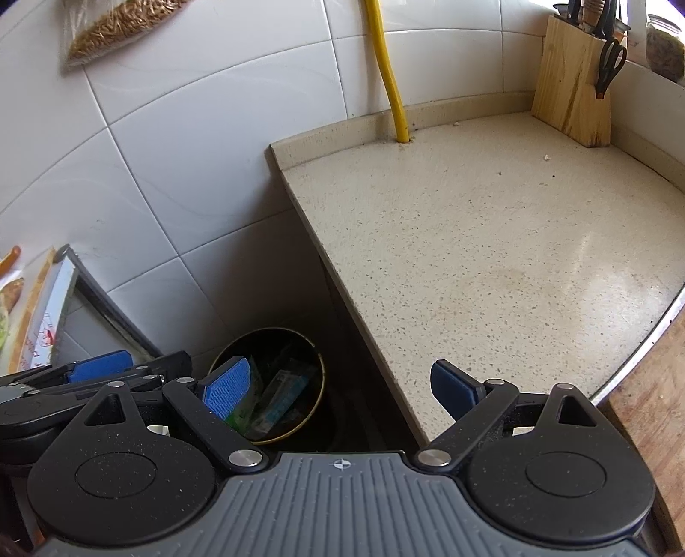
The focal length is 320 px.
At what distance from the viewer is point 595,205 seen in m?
0.28

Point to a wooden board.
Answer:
(655, 402)

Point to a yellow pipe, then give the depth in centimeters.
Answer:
(387, 73), 37.6 centimeters

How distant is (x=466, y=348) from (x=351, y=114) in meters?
0.38

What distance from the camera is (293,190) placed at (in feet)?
1.27

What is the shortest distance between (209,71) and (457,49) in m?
0.38

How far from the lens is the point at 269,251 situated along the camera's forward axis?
1.771 ft

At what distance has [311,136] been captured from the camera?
41.8cm

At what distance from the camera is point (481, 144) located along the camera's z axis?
0.41 meters

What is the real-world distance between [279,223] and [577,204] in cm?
43.3

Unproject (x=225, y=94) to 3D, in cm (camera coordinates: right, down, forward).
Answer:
(-15.5, -25.8, 34.5)

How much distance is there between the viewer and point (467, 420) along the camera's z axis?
0.237 feet

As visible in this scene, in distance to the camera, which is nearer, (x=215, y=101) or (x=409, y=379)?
(x=409, y=379)

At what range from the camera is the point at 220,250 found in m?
0.50

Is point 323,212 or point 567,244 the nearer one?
point 567,244

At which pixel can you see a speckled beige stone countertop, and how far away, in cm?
(492, 265), 24.8 cm

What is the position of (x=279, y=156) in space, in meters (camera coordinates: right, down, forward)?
(-0.091, -0.190, 0.422)

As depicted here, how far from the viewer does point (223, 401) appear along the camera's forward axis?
0.340 ft

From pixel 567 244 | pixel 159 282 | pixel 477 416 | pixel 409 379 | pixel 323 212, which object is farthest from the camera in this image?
pixel 159 282

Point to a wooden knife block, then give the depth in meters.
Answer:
(571, 94), 0.349 meters

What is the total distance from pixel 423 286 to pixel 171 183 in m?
0.38
